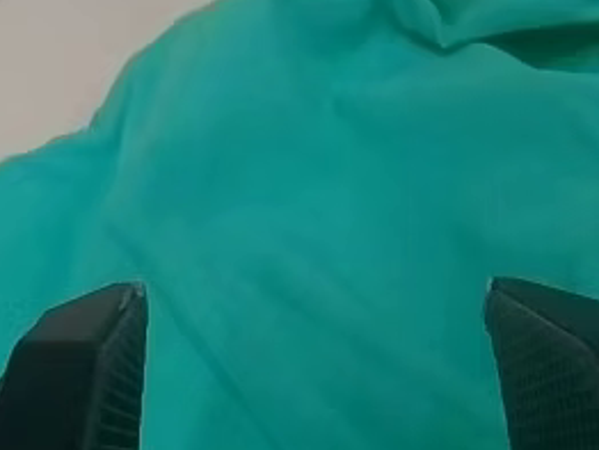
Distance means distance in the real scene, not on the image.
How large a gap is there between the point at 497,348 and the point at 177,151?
0.369 feet

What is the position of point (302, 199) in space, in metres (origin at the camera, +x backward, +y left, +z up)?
(-0.189, -0.001, 0.005)

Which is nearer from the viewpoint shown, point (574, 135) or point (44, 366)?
point (44, 366)

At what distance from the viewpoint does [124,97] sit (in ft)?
0.710

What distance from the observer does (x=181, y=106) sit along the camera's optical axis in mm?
204

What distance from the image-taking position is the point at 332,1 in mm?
217

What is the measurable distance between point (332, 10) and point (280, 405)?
0.103m

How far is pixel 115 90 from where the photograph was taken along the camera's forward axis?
0.724ft

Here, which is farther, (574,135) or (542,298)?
(574,135)

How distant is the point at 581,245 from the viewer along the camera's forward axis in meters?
0.164

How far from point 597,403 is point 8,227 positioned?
155 mm

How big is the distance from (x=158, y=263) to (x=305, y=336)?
1.47 inches

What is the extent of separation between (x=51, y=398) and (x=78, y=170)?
0.461 feet

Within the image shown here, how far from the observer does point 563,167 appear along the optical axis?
17.8 cm

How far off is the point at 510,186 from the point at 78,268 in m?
0.090

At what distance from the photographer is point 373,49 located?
21.5 cm

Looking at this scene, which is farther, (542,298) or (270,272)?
(270,272)

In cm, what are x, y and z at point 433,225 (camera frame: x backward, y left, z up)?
(-17.7, -2.6, 0.0)

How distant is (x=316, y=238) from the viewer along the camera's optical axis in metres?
0.181

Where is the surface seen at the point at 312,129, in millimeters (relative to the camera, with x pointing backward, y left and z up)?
(-201, -3, 21)

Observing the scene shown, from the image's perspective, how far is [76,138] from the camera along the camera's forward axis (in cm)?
21.3
